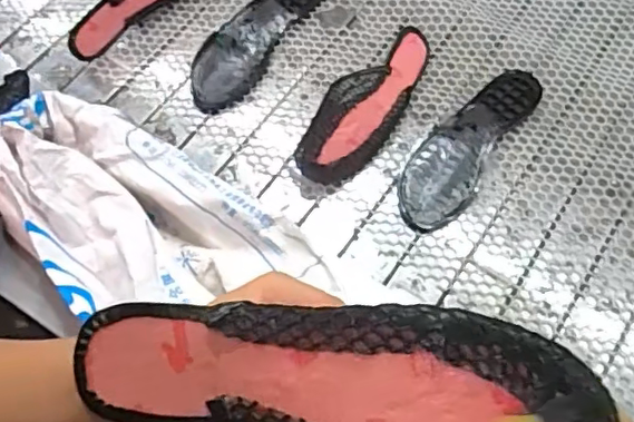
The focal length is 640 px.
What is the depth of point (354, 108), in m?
0.780
